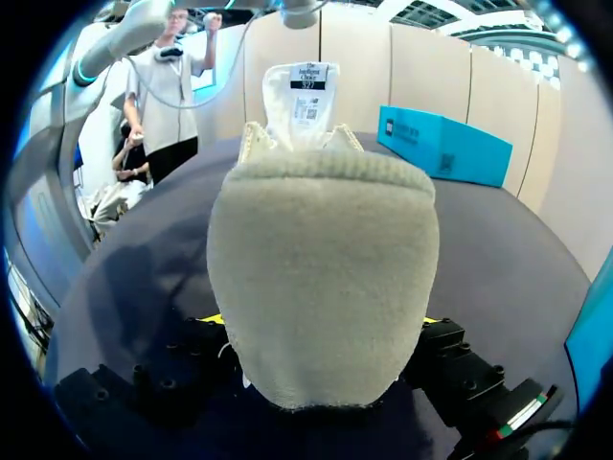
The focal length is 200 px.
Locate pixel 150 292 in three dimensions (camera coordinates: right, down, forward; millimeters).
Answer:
(-164, 55, 139)

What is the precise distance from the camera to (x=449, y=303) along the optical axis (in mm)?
141

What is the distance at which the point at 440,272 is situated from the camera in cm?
17.0

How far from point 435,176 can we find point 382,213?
0.425 meters

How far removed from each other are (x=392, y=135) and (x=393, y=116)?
0.203ft

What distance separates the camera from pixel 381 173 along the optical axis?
4.9 centimetres

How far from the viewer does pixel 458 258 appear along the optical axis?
185mm

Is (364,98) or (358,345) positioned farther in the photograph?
(364,98)

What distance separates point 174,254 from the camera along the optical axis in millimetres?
183

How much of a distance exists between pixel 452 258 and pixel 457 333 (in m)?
0.151

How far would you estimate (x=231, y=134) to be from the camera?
5.495 feet

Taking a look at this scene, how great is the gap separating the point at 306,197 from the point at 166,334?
0.523 ft

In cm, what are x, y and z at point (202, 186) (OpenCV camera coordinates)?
(-22.2, -9.4, 32.9)

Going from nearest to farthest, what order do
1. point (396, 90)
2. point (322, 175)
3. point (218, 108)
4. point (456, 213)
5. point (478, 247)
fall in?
point (322, 175)
point (478, 247)
point (456, 213)
point (396, 90)
point (218, 108)

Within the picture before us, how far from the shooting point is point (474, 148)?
331mm

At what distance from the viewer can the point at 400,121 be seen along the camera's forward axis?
46.1 centimetres

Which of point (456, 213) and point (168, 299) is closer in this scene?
point (168, 299)
